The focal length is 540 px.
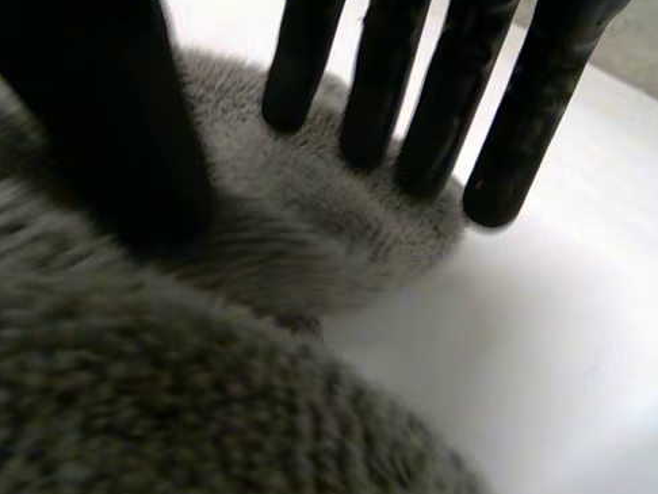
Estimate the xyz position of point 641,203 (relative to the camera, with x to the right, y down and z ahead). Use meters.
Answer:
(0.167, -0.023, 0.286)

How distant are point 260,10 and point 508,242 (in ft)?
0.878

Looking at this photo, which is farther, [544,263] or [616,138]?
[616,138]

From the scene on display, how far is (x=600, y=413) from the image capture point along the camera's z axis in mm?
160

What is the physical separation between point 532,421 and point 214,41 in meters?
0.268

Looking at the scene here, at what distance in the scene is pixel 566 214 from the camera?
0.251 metres

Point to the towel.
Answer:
(94, 421)

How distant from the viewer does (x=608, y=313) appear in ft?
0.652

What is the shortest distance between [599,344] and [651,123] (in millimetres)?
330

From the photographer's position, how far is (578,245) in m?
0.232

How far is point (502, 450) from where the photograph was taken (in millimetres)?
146

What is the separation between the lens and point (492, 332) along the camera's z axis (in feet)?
0.585

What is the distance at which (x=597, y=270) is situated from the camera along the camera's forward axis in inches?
8.65

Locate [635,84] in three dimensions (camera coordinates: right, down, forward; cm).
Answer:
(30.8, -16.3, 53.1)

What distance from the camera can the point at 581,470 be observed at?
0.144 metres

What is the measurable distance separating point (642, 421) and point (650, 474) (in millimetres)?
18

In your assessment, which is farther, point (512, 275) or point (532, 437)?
point (512, 275)
